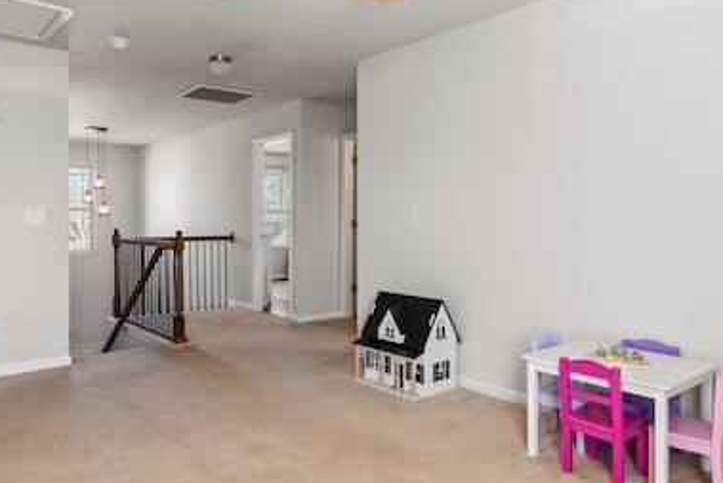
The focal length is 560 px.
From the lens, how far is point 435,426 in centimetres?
309

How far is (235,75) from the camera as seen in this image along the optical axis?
4.84m

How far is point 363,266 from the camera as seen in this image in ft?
14.6

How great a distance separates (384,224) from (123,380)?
2171 mm

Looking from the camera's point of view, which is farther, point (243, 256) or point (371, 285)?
point (243, 256)

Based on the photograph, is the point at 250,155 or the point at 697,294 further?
the point at 250,155

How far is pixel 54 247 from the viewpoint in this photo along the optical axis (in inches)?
162

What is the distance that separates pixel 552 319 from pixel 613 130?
110 centimetres

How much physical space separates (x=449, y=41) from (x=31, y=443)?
11.1 ft

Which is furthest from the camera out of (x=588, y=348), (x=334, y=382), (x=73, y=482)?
(x=334, y=382)

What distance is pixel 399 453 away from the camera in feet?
9.00

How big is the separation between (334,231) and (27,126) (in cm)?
319

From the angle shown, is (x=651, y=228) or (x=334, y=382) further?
(x=334, y=382)

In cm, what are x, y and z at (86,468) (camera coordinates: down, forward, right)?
(102, 254, -124)

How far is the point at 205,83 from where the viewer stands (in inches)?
201

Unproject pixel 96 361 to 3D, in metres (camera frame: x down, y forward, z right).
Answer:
(0.93, 4.36, -2.08)

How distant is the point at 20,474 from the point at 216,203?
16.7ft

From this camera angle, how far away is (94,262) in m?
9.26

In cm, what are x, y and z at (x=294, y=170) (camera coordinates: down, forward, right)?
(-76, 588, -72)

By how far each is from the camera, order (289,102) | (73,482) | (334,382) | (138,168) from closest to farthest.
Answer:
1. (73,482)
2. (334,382)
3. (289,102)
4. (138,168)

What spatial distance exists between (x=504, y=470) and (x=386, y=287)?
1.91 metres

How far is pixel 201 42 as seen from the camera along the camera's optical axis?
12.9ft

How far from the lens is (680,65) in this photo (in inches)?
106
